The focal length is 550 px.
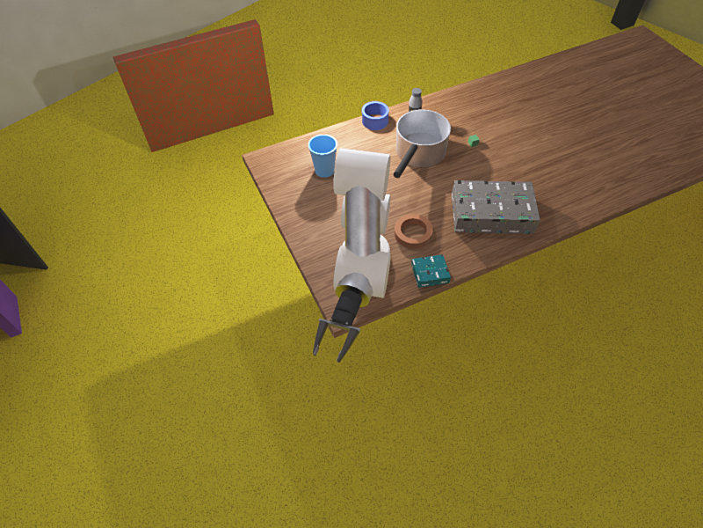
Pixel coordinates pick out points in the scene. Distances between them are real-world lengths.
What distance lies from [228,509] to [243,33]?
81.96 inches

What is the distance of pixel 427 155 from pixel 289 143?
0.465m

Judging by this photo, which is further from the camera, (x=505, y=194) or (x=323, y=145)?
(x=323, y=145)

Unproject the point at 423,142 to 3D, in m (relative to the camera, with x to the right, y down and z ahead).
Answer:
(0.241, -0.405, 1.821)

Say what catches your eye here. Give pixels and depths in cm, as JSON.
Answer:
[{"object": "pot", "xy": [421, 133], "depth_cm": 184.7}, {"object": "box", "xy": [431, 271], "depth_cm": 148.5}]

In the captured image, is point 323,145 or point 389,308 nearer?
point 389,308

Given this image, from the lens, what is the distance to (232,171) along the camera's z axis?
2.802 meters

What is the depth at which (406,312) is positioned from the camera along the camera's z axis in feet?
7.536

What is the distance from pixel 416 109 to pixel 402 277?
632 millimetres

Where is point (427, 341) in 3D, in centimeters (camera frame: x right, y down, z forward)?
(30.8, 31.5, 221.6)

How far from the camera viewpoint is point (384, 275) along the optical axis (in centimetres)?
116.2

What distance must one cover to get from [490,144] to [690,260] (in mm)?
1272

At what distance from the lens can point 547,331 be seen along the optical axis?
88.04 inches

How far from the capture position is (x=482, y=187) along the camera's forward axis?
1.616m

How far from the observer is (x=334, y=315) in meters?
1.136

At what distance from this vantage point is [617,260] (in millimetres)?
2437

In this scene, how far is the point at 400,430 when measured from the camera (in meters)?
2.006

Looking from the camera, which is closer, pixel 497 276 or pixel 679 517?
pixel 679 517
